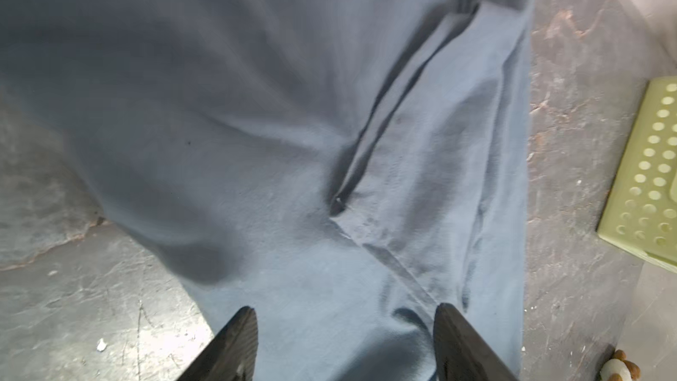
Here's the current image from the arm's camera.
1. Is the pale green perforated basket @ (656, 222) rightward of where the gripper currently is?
yes
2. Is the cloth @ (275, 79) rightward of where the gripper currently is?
no
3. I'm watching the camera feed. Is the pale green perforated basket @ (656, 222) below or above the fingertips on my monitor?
In the picture, the pale green perforated basket @ (656, 222) is above the fingertips.
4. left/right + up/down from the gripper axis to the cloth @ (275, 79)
The sideways and vertical offset from the gripper's axis to the cloth @ (275, 79) is 2.8 centimeters to the left and 6.4 centimeters up.
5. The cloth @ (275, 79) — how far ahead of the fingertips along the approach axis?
6.1 centimeters in the pointing direction.
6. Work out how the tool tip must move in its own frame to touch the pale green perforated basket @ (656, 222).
It's 33.3 centimeters to the right, 10.0 centimeters down and 17.9 centimeters forward in the gripper's frame.
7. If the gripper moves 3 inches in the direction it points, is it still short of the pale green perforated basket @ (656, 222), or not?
yes
